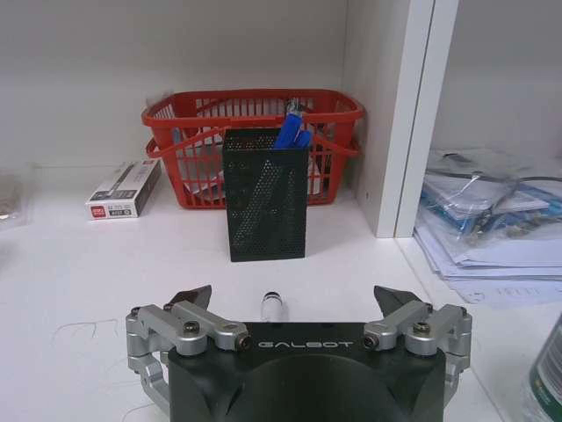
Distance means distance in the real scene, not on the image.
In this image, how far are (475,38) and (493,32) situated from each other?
24 millimetres

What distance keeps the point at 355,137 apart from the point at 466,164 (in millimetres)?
145

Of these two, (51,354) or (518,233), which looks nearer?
(51,354)

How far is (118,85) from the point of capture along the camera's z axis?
19.74 inches

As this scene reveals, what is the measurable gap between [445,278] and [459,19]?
15.36 inches

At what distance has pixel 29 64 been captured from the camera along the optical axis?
1.591 feet

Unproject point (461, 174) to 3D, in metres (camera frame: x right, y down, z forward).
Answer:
(0.192, -0.041, 0.356)

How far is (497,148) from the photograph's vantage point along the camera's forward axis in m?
0.571

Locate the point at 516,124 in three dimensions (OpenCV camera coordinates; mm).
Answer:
(389, -144, 552)

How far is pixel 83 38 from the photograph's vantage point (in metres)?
0.471

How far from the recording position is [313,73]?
1.653 ft

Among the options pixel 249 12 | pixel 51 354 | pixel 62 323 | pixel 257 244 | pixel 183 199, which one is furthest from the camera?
pixel 249 12

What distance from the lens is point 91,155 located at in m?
0.549

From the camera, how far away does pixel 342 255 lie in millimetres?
336

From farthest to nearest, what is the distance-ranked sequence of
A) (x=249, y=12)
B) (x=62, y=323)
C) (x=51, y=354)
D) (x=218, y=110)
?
(x=218, y=110) > (x=249, y=12) > (x=62, y=323) > (x=51, y=354)

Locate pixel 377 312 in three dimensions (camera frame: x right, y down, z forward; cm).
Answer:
(7.8, 7.8, 26.8)

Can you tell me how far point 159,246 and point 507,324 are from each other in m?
0.313

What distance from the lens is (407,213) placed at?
0.347 m

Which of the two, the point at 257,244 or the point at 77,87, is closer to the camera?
the point at 257,244

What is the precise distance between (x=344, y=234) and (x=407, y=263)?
0.072 m

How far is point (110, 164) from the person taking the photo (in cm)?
55.9

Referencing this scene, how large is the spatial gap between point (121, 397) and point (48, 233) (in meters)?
0.249

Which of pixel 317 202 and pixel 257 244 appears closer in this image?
pixel 257 244
